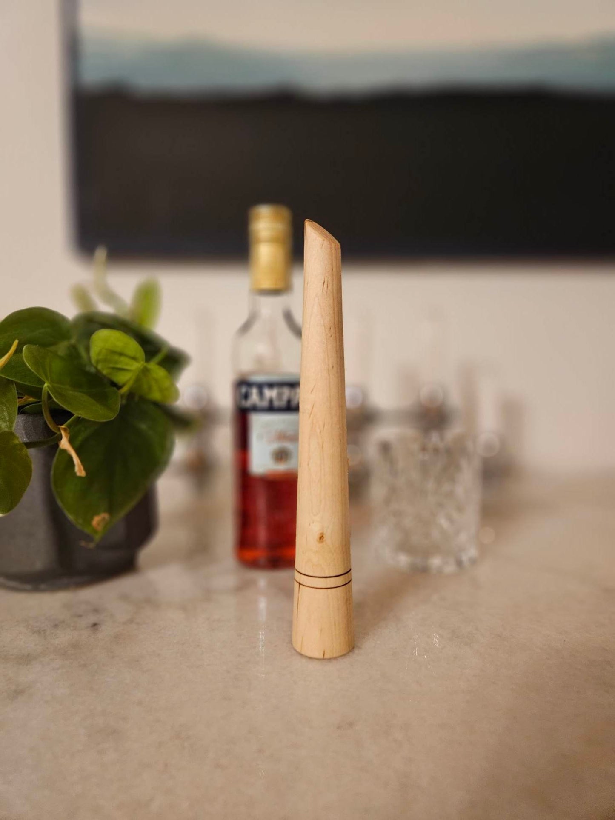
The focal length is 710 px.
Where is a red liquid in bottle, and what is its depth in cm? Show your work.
Pixel: (263, 508)
Edge pixels: (244, 412), (275, 567)
Size in pixels = √((275 - 244)² + (567 - 412)²) = 158 px
True size ≈ 11.7 cm
Distance = focal length · true size / size in pixels = 710 · 11.7 / 158 = 52.6 cm
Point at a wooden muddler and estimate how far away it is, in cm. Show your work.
Pixel: (322, 462)
Edge pixels: (319, 226), (322, 656)
Size in pixels = √((322 - 319)² + (656 - 226)²) = 430 px
True size ≈ 23.5 cm
Distance = focal length · true size / size in pixels = 710 · 23.5 / 430 = 38.8 cm
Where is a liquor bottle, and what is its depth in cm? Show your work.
Pixel: (268, 399)
Edge pixels: (263, 567), (270, 205)
Size in pixels = √((270 - 263)² + (567 - 205)²) = 362 px
True size ≈ 26.2 cm
Distance = focal length · true size / size in pixels = 710 · 26.2 / 362 = 51.4 cm
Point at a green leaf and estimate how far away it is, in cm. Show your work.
Pixel: (112, 465)
Edge pixels: (70, 517), (158, 407)
Size in pixels = √((158 - 70)² + (517 - 407)²) = 141 px
True size ≈ 8.7 cm
Distance = focal length · true size / size in pixels = 710 · 8.7 / 141 = 43.8 cm
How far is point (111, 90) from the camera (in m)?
0.75
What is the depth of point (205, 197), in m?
0.76
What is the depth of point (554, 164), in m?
0.75
